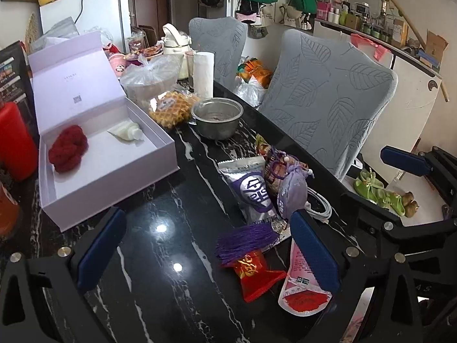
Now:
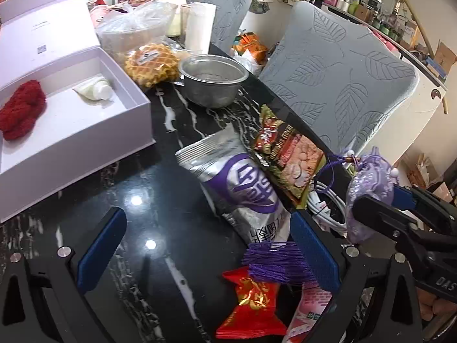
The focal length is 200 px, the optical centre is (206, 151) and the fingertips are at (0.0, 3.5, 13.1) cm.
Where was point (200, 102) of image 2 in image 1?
[209, 136]
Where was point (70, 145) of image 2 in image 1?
[117, 175]
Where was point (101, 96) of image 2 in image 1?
[134, 137]
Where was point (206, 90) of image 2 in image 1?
[213, 127]
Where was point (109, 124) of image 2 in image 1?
[145, 159]
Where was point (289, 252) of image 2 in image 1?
[266, 226]
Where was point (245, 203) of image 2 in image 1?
[251, 203]
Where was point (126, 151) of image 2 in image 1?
[159, 176]
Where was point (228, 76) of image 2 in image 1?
[229, 113]
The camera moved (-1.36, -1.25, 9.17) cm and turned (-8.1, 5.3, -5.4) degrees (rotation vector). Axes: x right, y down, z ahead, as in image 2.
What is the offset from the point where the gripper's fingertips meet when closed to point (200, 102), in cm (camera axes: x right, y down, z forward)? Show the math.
In image 1: (209, 136)
Lens distortion: small
Without the rotation = (209, 136) rotated by (8.1, -5.3, 5.4) degrees = (193, 106)
Parallax in x = 193 − 200 = -7 px, too small to triangulate
Depth ≈ 26.9 cm
Right of the camera = (x − centre x) × depth / focal length = (200 − 206) × 26.9 / 200 = -0.8 cm
Down from the camera = (y − centre y) × depth / focal length = (102 − 151) × 26.9 / 200 = -6.6 cm
From the fingertips = (right, down, depth) − fingertips = (-0.8, -6.6, 26.9) − (0.0, 3.5, 13.1) = (-0.8, -10.1, 13.8) cm
If I closed now, would that point be between the fingertips? no
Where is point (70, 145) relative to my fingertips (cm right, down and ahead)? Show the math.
In image 1: (117, 175)
Lens distortion: too large to triangulate
Depth ≈ 15.2 cm
Right of the camera ≈ -12.3 cm
Down from the camera ≈ -0.5 cm
From the fingertips = (right, down, depth) − fingertips = (-12.3, -0.5, 15.2) − (0.0, 3.5, 13.1) = (-12.3, -4.0, 2.1) cm
If I closed now, would that point be between the fingertips? no
